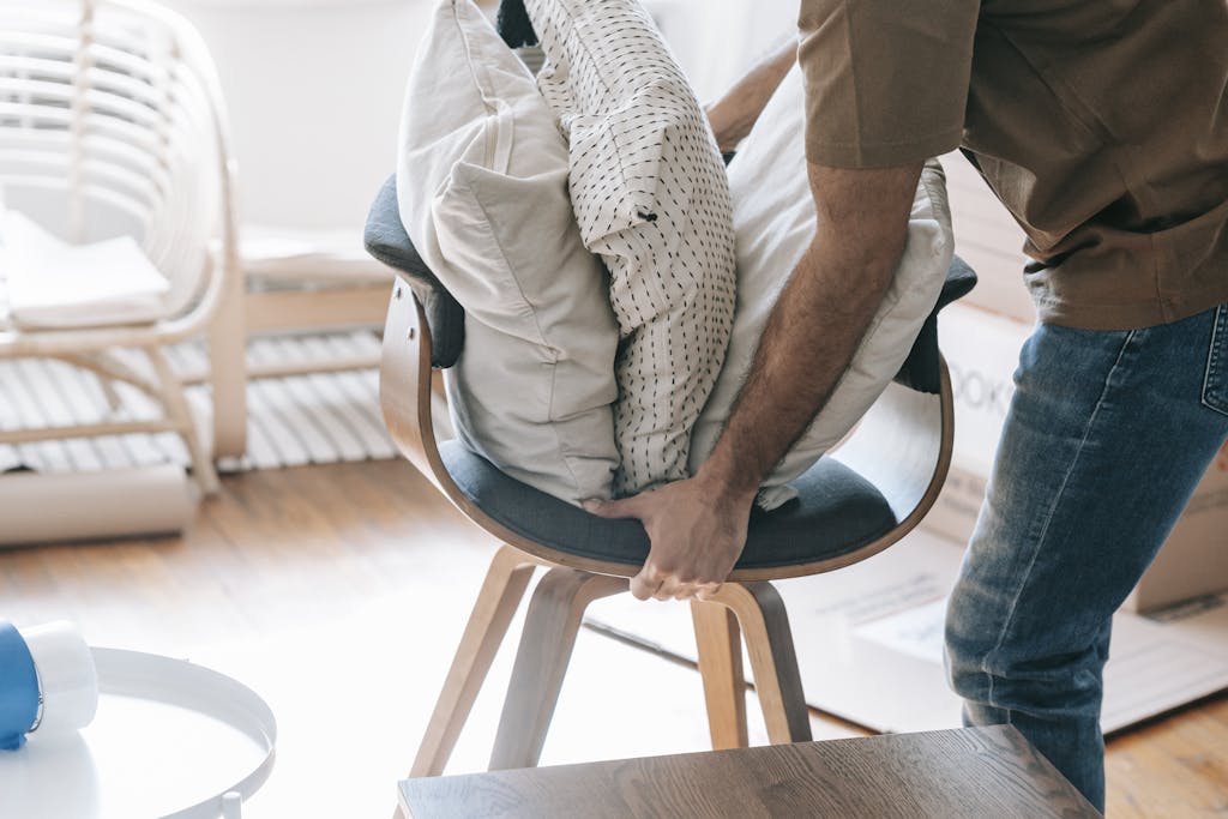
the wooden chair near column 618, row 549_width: 2.1 feet
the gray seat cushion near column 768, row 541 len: 1.5 feet
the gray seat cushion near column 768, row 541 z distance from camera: 7.4 feet
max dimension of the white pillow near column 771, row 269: 1.5 feet
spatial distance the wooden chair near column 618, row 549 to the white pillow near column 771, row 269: 1.1 feet
